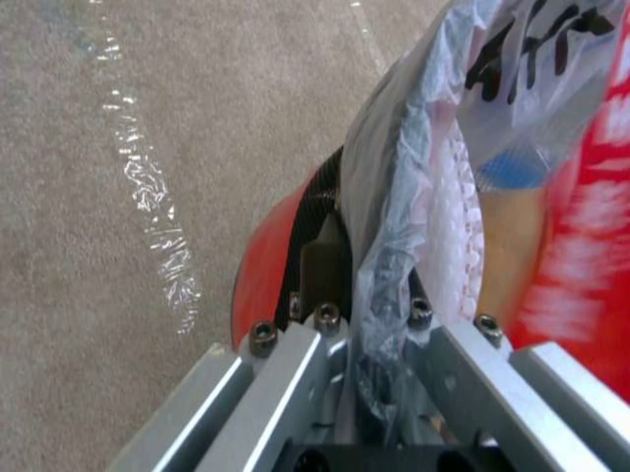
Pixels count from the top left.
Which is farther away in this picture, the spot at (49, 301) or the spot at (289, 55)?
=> the spot at (289, 55)
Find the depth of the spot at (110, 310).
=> 0.380 m
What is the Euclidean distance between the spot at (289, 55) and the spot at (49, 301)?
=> 0.551 m
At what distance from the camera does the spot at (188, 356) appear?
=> 0.406 m
